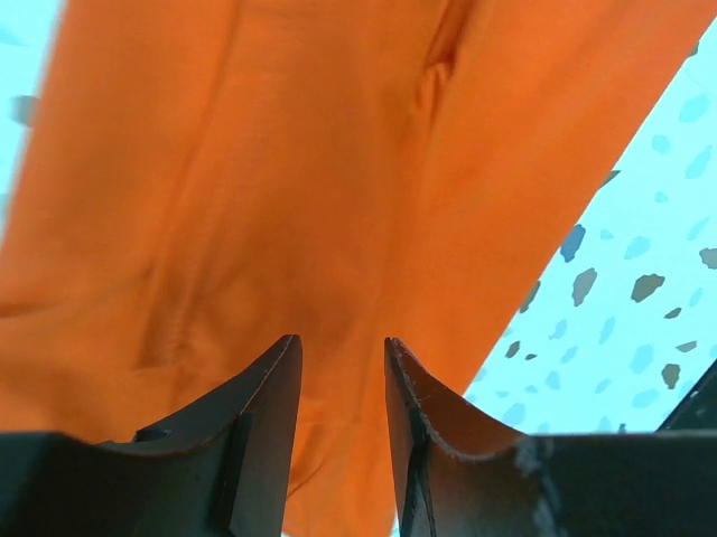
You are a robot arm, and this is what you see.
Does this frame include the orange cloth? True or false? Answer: True.
